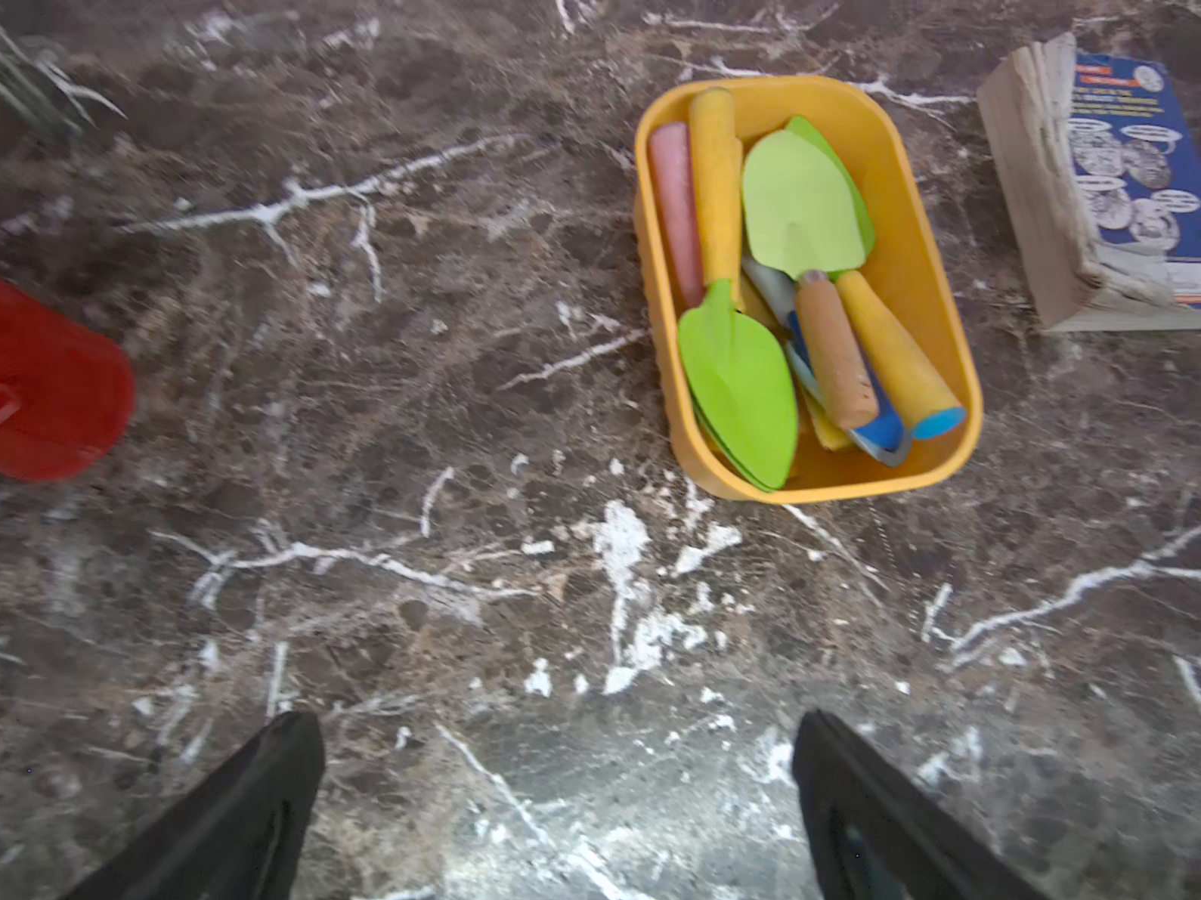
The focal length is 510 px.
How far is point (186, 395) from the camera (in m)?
0.312
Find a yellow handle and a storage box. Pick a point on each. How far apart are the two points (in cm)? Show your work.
Yellow handle: at (710, 111), depth ≈ 30.4 cm
Storage box: at (902, 269), depth ≈ 30.1 cm
Difference across the image ≈ 14.4 cm
Depth difference = 30.4 - 30.1 = 0.3 cm
Total distance = √(difference across the image² + depth difference²) = √(14.4² + 0.3²) = 14.4 cm
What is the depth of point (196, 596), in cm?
28.7
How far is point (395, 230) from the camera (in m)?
0.349
